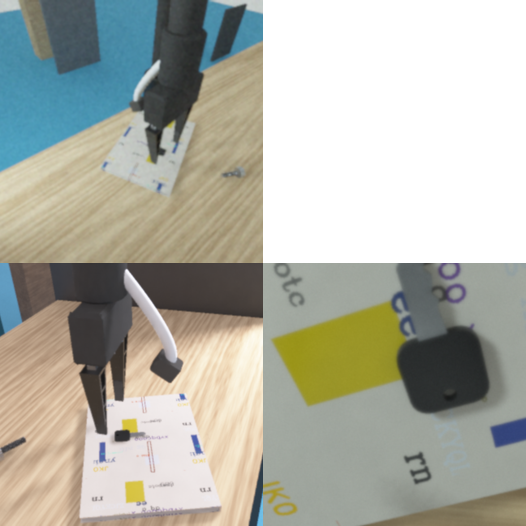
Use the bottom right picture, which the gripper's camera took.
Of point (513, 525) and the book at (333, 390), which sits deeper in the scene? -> Point (513, 525)
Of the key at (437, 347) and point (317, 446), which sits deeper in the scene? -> Point (317, 446)
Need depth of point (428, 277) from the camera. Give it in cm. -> 10 cm
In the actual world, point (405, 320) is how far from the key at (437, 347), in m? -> 0.01 m
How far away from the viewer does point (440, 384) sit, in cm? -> 11 cm
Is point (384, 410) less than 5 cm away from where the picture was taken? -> No
